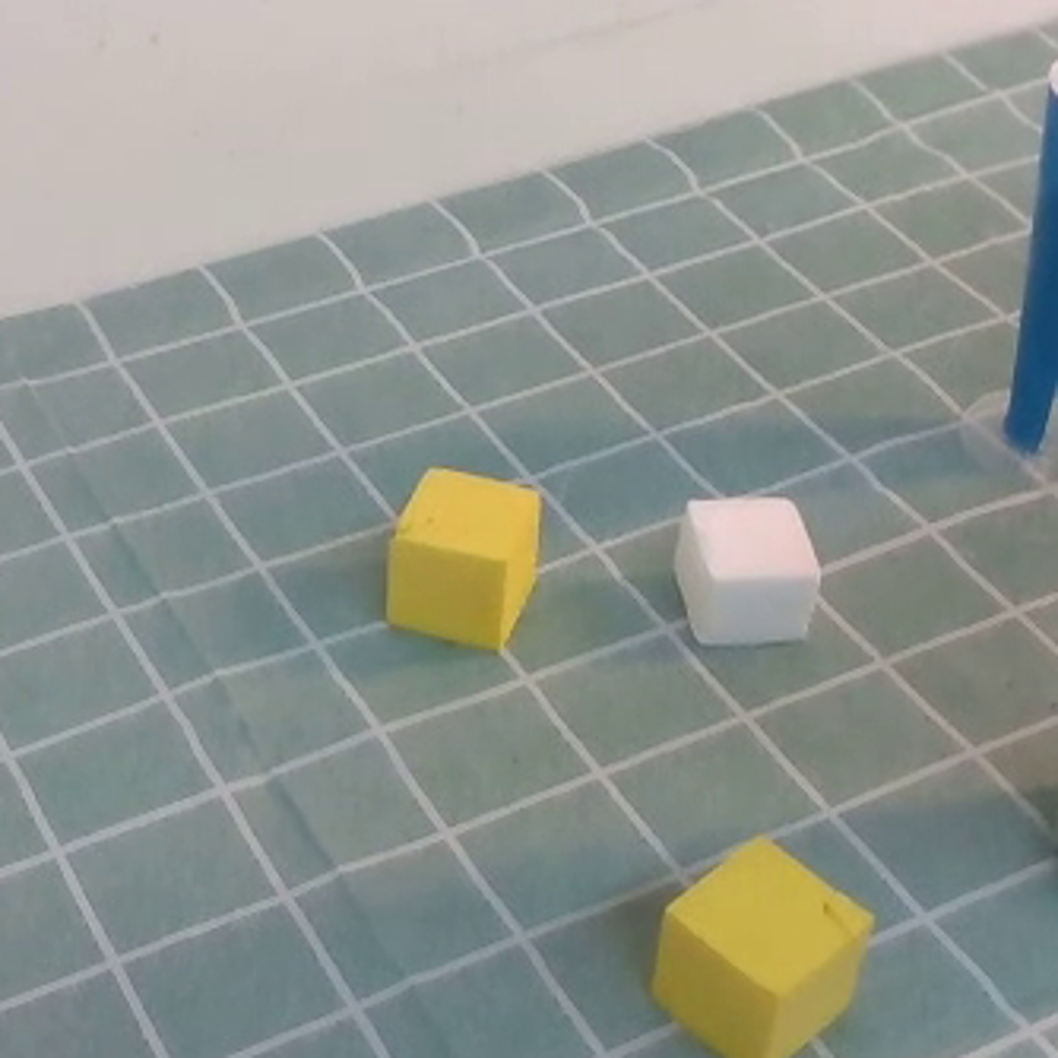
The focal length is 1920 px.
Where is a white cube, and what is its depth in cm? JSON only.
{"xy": [742, 549], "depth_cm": 55.3}
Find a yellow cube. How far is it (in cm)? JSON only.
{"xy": [758, 945], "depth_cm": 44.7}
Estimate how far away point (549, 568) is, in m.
0.599
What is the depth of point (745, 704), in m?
0.556
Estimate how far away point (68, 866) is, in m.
0.515
